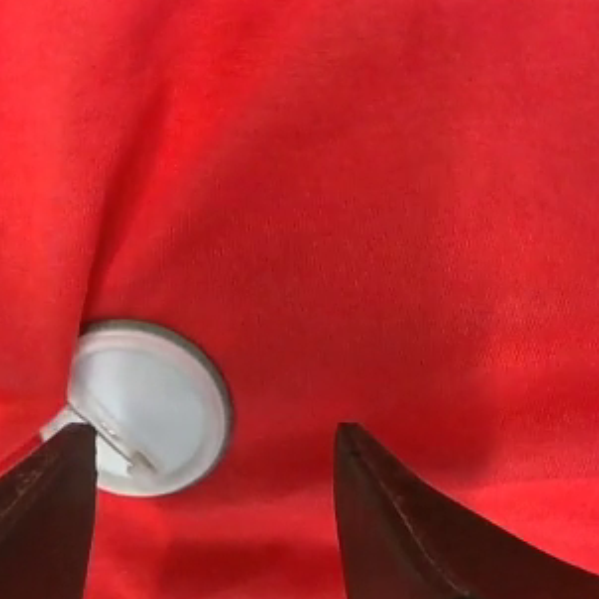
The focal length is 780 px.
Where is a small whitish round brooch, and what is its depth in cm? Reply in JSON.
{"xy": [145, 409], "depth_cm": 16.3}
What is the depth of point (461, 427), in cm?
15.6
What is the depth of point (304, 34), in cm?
12.9
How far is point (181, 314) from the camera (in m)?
0.15
